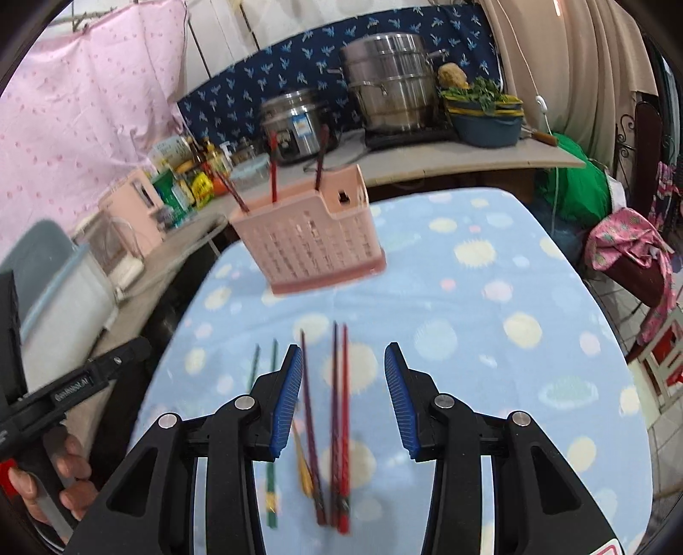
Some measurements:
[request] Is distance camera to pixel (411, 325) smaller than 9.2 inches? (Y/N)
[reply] N.
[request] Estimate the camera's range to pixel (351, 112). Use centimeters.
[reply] Looks like 97.3 centimeters.
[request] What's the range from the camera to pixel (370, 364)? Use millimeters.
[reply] I'd estimate 279 millimeters.
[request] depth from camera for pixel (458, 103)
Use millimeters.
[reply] Roughly 529 millimeters.
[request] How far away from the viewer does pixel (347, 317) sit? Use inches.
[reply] Close to 13.3 inches.
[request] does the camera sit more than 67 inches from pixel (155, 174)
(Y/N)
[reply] N.
